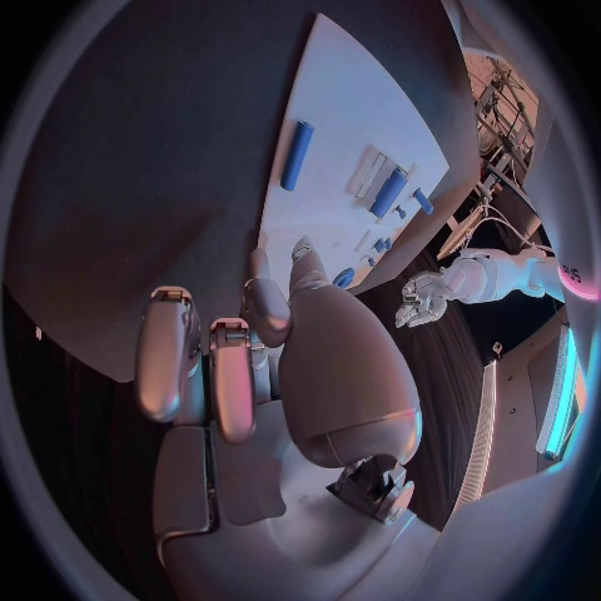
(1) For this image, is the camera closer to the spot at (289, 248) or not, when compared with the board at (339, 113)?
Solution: Nope
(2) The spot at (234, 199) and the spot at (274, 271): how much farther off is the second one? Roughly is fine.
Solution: 0.11 m
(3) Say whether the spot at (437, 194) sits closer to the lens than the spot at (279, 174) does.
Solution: Nope
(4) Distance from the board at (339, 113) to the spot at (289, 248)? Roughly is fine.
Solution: 0.15 m
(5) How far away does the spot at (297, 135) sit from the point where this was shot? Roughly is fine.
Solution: 0.11 m
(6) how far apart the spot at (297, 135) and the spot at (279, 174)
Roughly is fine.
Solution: 0.04 m
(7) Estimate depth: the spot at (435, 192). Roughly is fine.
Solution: 0.31 m
